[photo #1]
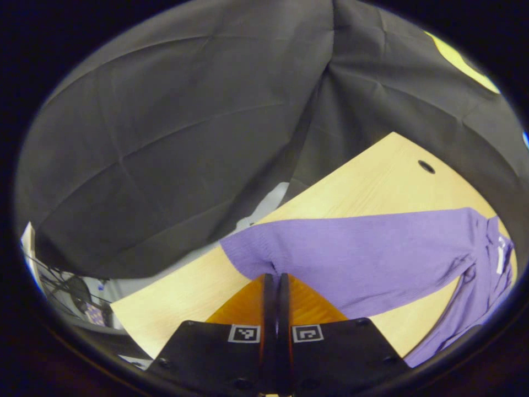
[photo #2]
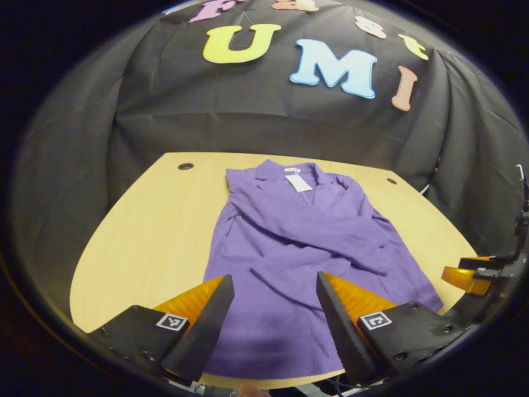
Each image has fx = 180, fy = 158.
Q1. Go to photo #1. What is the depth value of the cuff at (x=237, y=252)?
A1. 16.3 cm

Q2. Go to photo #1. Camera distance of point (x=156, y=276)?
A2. 76.4 cm

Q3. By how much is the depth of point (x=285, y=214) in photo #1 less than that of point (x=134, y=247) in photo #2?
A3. 6.1 cm

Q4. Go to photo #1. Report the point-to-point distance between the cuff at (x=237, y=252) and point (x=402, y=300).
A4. 18.3 cm

